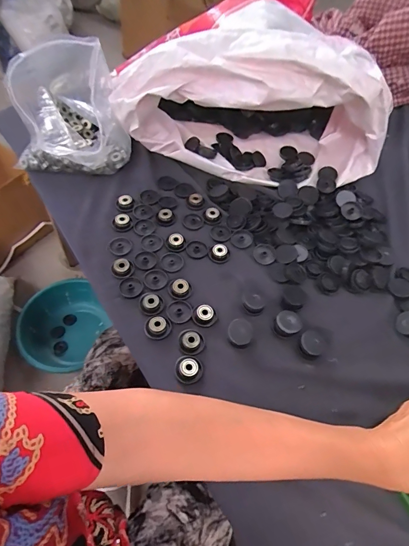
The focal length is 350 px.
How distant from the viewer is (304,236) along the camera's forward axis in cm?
57.3

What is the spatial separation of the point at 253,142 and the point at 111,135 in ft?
0.907

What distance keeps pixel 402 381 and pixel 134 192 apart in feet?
1.569

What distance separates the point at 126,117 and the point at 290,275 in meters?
0.351

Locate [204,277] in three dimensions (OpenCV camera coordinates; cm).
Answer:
(0.0, 0.7, 51.2)

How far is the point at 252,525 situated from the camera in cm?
37.6

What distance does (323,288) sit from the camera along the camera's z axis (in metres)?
0.525

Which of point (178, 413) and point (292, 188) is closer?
point (178, 413)

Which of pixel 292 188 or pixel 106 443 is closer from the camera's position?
pixel 106 443

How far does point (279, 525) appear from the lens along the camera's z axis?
1.222 ft

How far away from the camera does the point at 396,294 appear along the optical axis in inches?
20.58

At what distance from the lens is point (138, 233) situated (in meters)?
0.552

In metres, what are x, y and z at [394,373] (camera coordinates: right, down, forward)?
(0.242, 0.128, 0.462)

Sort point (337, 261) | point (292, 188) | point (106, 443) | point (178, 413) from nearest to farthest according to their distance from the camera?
1. point (106, 443)
2. point (178, 413)
3. point (337, 261)
4. point (292, 188)

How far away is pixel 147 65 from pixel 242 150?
0.725 feet

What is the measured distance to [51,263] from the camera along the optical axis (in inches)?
42.93

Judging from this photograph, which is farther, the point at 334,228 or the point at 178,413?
the point at 334,228

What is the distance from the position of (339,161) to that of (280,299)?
32.0cm

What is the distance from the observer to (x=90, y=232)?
0.551 meters

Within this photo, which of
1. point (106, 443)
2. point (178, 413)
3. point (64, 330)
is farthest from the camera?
point (64, 330)

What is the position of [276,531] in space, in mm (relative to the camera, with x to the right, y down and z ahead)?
(73, 266, 370)

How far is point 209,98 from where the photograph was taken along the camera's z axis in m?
0.539
